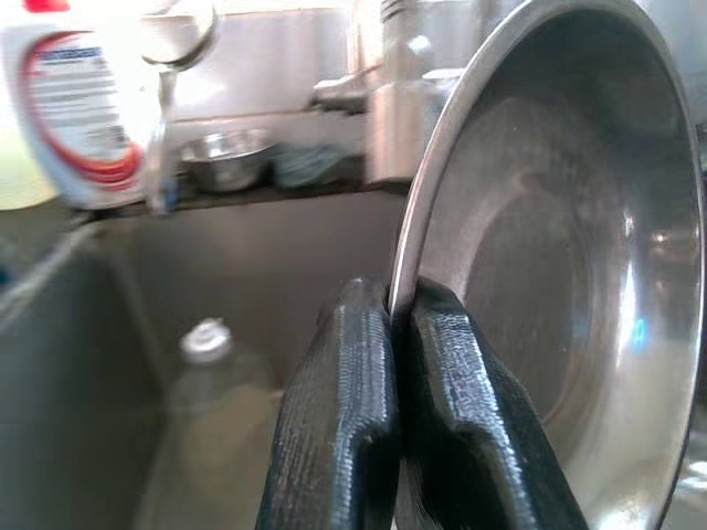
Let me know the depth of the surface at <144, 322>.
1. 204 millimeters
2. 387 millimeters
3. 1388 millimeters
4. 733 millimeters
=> 2
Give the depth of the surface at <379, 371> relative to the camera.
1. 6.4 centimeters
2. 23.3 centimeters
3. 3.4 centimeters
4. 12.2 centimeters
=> 1
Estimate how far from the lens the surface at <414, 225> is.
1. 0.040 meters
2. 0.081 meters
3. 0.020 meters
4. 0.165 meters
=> 2
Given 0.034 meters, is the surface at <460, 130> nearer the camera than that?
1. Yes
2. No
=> 2
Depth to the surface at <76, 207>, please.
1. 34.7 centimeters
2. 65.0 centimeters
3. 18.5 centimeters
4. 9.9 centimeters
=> 1
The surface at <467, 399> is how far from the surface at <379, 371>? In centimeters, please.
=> 1.3 centimeters.
